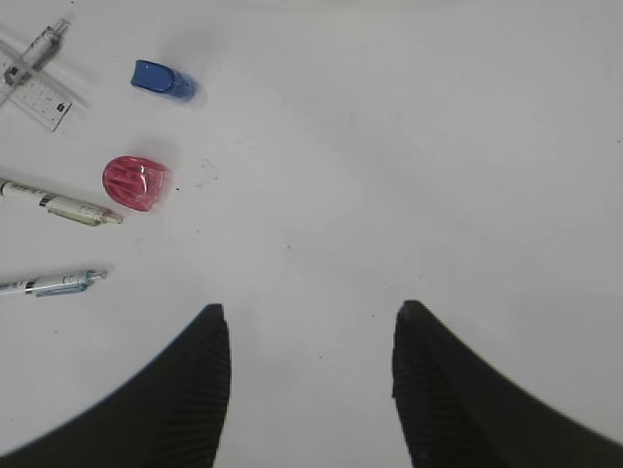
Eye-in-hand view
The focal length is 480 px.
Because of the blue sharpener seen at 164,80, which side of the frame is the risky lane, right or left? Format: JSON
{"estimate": "left"}
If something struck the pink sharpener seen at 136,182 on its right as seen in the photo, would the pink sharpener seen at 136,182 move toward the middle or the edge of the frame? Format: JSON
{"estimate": "the edge"}
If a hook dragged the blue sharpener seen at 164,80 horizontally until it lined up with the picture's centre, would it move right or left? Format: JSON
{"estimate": "right"}
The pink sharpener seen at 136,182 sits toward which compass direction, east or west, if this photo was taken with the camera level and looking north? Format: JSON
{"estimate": "west"}
